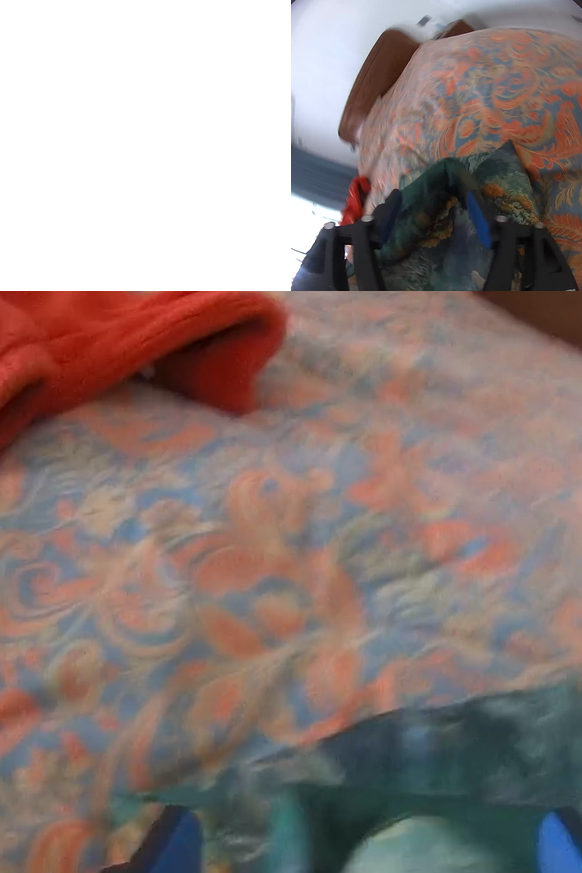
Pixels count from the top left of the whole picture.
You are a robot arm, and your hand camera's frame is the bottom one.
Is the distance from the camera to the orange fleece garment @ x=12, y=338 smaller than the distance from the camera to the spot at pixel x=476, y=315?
Yes
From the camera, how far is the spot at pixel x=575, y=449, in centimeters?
77.9cm.
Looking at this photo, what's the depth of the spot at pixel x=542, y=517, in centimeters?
Maybe 52.2cm.
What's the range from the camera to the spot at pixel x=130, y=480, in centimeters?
That's 41.5cm.
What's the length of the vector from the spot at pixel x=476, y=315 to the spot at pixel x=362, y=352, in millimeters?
They're about 703mm apart.
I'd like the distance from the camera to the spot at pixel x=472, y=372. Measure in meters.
About 0.869m from the camera.
